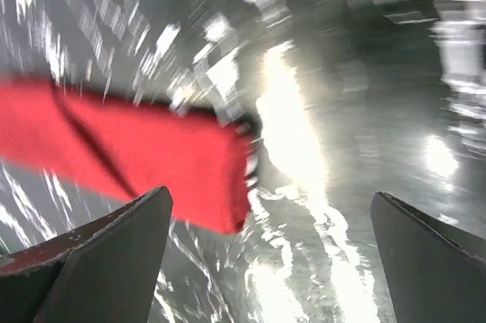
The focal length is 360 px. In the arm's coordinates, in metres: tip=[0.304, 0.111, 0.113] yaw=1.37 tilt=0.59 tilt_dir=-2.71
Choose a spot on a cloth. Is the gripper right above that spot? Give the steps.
Cloth: at (121, 150)
Spot straight below the gripper: (326, 125)
Offset right in the image: about -0.164 m
Offset up in the image: about -0.034 m
Image right, in the arm's axes = (cos(yaw), sin(yaw)) = (cos(1.37), sin(1.37)) = (0.199, 0.980)
Image up, in the arm's axes = (-sin(yaw), cos(yaw)) = (-0.980, 0.199)
Move = offset right * image right + offset up * image up = -0.164 * (0.199, 0.980) + (-0.034) * (-0.980, 0.199) = (0.001, -0.167) m
Goal = tip + move = (0.304, 0.111) + (0.001, -0.167) = (0.305, -0.056) m
Length of the move = sqrt(0.001^2 + (-0.167)^2) = 0.167 m
Lined up (within 0.02 m)? 0.167 >= 0.02, so no
